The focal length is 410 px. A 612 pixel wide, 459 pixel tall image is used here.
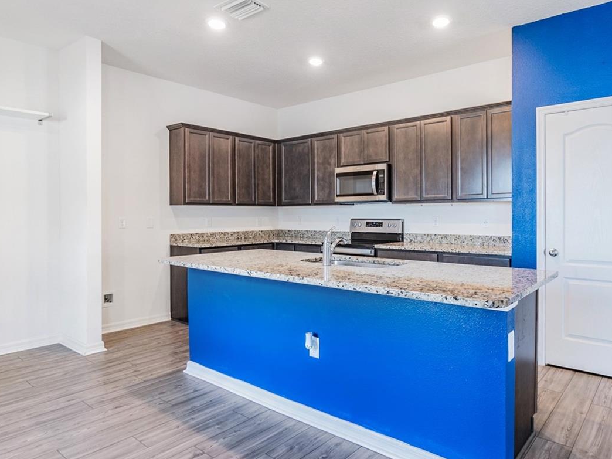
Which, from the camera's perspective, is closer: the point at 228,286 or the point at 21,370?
the point at 228,286

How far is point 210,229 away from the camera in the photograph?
564 centimetres

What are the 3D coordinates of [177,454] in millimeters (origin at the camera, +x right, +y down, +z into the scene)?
(-650, 1169, 2214)

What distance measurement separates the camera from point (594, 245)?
114 inches

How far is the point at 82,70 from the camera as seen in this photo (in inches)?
157

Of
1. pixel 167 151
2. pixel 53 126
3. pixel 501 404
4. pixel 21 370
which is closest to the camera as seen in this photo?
pixel 501 404

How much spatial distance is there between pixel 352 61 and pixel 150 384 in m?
3.50

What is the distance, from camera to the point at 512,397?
1748 mm

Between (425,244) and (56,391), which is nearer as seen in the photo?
(56,391)

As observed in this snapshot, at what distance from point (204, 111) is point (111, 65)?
1168 millimetres

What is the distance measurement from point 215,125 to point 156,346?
297 centimetres

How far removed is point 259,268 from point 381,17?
2241 millimetres

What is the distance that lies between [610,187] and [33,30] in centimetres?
491

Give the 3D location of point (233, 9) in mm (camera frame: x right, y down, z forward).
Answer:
(-521, -1656, 3231)

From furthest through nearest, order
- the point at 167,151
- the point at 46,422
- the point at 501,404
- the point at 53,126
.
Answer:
the point at 167,151
the point at 53,126
the point at 46,422
the point at 501,404

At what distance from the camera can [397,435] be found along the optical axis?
6.69 feet

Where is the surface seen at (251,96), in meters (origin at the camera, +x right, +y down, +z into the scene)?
(-0.71, -1.81, 5.79)

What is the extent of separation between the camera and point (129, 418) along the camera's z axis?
2.65 m

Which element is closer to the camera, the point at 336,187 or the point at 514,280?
the point at 514,280

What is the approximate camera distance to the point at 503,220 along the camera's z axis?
416 centimetres

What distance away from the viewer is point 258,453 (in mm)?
2173

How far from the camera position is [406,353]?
6.55 feet

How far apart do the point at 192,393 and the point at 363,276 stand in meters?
1.65
